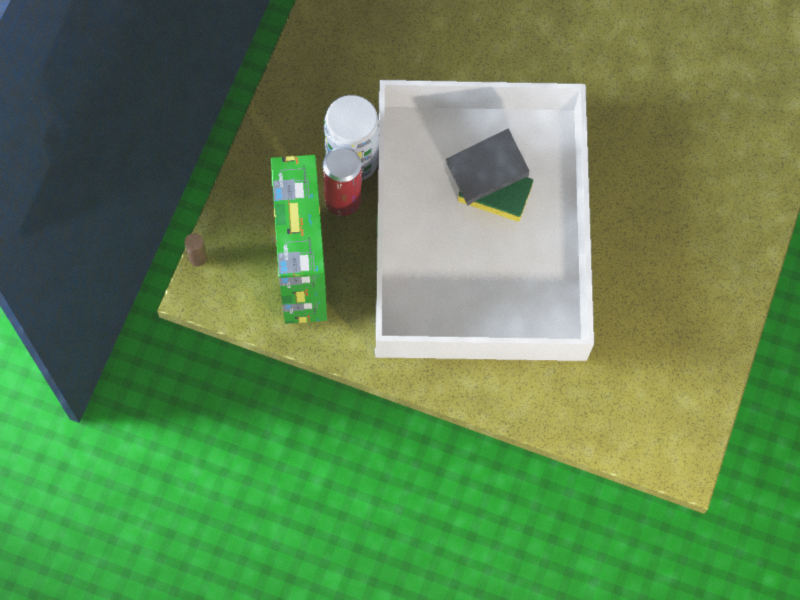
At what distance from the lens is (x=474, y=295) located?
2349mm

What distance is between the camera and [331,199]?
7.671 ft

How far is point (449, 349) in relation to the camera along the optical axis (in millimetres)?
2281

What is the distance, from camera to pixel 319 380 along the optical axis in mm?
3265

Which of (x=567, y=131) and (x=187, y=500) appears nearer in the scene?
(x=567, y=131)

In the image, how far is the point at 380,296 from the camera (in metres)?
2.269

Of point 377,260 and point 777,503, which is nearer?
point 377,260

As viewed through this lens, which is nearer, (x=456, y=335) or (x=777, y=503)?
(x=456, y=335)

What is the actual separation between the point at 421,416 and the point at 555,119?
961mm

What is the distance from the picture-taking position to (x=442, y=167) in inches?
95.12

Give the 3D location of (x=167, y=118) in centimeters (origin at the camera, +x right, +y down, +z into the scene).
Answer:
(-43.9, -34.3, 308.5)

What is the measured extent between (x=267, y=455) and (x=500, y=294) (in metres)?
1.000

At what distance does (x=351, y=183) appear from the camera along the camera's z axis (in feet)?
7.481

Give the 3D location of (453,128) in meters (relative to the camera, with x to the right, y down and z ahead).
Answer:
(0.080, -0.256, 2.438)

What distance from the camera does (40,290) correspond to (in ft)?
8.850

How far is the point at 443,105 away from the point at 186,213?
1.072m

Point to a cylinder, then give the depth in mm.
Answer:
(196, 249), 2298 mm

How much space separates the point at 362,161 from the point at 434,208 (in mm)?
134
